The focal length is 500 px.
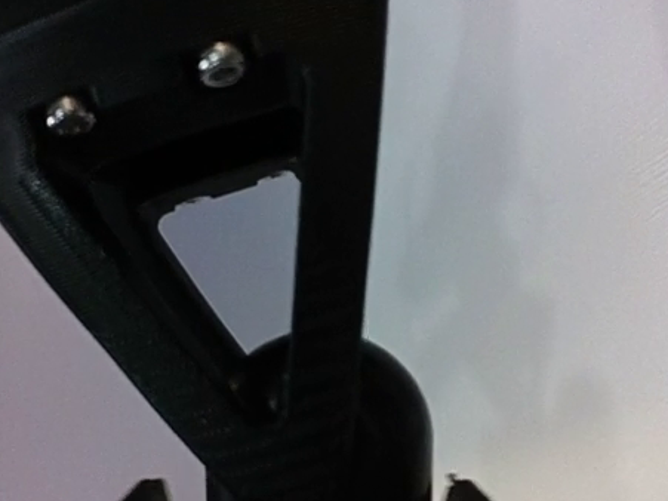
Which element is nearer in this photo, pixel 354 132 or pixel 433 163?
pixel 354 132

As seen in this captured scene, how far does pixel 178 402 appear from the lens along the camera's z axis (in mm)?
65

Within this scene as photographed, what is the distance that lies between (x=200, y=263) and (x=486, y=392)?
402mm

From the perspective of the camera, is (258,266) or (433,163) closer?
(433,163)

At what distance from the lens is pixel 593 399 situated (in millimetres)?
381

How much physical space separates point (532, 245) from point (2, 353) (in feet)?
1.898

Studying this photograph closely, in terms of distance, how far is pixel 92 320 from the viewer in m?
0.060

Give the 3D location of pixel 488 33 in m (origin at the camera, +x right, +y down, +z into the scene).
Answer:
(0.177, -0.245, 0.519)

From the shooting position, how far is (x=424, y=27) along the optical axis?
62.3 centimetres

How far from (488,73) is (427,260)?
0.749ft

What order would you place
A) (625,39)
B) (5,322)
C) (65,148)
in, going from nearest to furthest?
(65,148) < (625,39) < (5,322)

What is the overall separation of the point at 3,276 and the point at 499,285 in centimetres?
56.6

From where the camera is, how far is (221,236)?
703mm

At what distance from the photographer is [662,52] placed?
336 mm

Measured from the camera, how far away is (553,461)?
40.7 centimetres

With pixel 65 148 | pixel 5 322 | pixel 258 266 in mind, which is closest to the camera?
pixel 65 148

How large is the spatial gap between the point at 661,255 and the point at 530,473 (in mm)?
234

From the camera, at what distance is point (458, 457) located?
1.691ft

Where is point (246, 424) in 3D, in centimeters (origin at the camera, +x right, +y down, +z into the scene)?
(-1.2, 2.4, 6.6)

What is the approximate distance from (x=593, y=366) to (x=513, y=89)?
0.940ft

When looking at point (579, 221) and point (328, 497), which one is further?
point (579, 221)

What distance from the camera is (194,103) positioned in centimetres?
6.1

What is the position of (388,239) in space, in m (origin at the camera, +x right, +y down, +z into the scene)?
(0.073, -0.015, 0.668)
